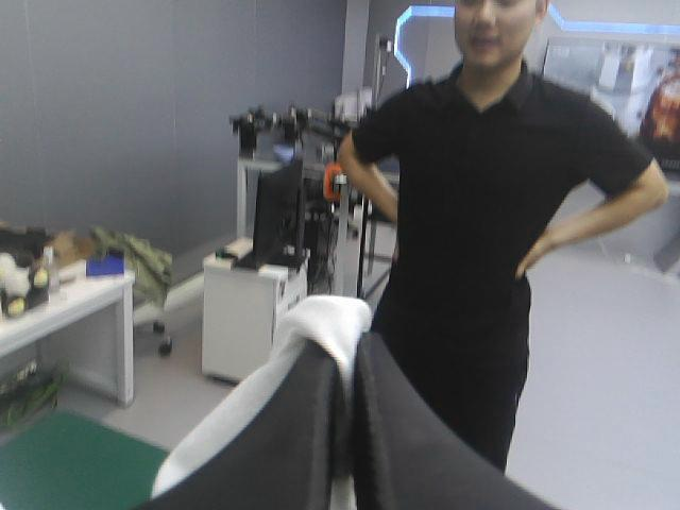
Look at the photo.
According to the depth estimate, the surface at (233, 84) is 12.9 feet from the camera.
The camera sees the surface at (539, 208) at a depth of 3.8 feet.
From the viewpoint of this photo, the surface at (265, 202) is 7.6 feet away.
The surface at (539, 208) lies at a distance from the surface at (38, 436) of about 3.7 feet.
